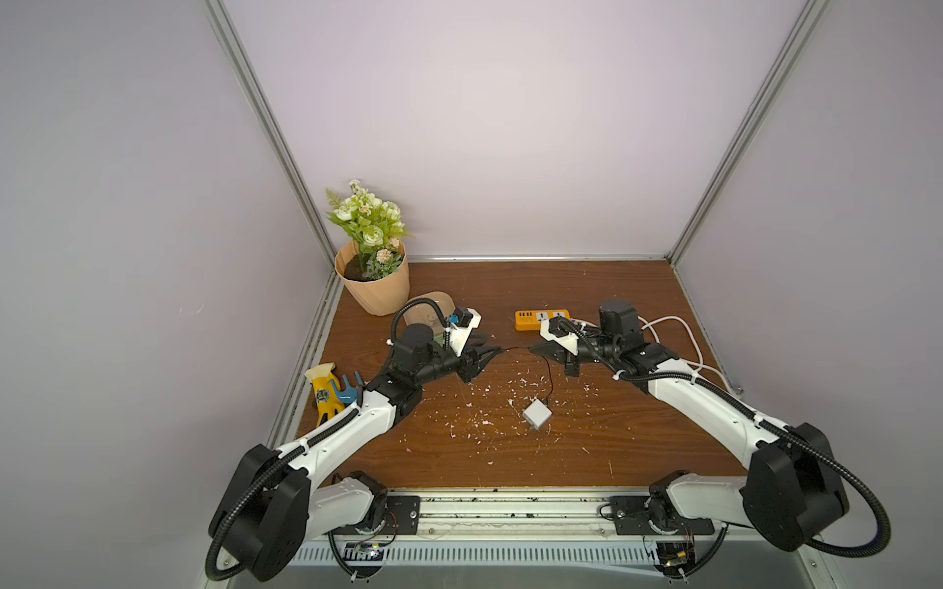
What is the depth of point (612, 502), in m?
0.761
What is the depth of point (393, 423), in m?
0.600
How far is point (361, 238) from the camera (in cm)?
90.6
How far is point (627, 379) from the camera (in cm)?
61.6
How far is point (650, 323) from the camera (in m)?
1.050
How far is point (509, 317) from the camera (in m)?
1.083
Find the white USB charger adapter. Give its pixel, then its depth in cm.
(537, 414), 86.6 cm
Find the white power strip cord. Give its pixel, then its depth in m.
(647, 326), 1.048 m
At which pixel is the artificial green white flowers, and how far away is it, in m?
(376, 228), 0.927 m
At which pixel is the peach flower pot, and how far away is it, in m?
(388, 296), 0.988 m
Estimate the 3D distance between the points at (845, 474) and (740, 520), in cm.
17.2
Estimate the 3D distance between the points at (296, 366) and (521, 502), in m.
0.727
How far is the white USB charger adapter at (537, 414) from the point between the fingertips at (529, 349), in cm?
20.2
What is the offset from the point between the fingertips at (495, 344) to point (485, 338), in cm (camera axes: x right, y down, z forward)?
-2.2, -1.3, 0.3
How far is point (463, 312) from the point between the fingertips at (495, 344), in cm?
14.2
